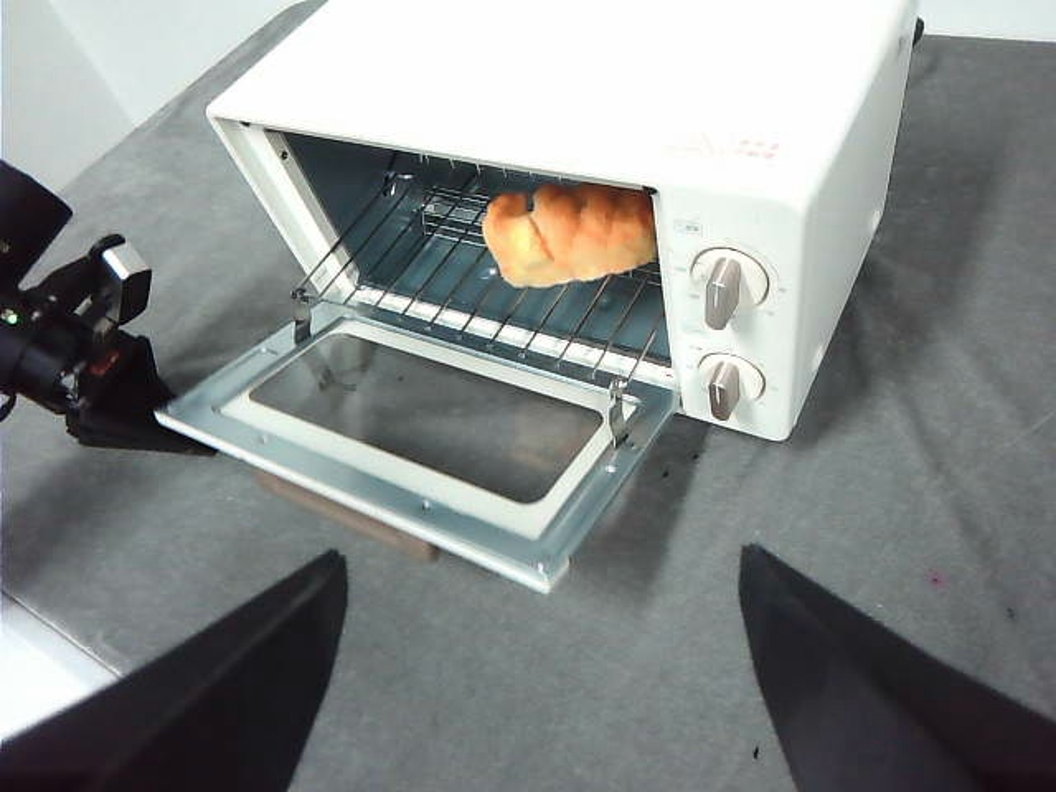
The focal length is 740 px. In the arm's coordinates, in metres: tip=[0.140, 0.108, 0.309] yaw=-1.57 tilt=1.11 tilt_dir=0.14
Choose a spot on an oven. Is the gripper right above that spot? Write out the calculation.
Oven: at (578, 84)
Going straight down, the gripper lands: below the picture
Offset right in the picture ≈ -0.003 m
Offset up in the picture ≈ 0.312 m
Picture right, in the arm's axes = (cos(yaw), sin(yaw)) = (cos(-1.57), sin(-1.57)) = (0.001, -1.000)
Picture up, in the arm's axes = (-sin(yaw), cos(yaw)) = (1.000, 0.001)
Move = offset right × picture right + offset up × picture up = -0.003 × (0.001, -1.000) + 0.312 × (1.000, 0.001) = (0.312, 0.003) m
Target = tip + move = (0.140, 0.108) + (0.312, 0.003) = (0.452, 0.111) m
Length of the move = √(0.312² + 0.003²) = 0.312 m
Lined up (within 0.02 m)? 0.312 ≥ 0.02, so no
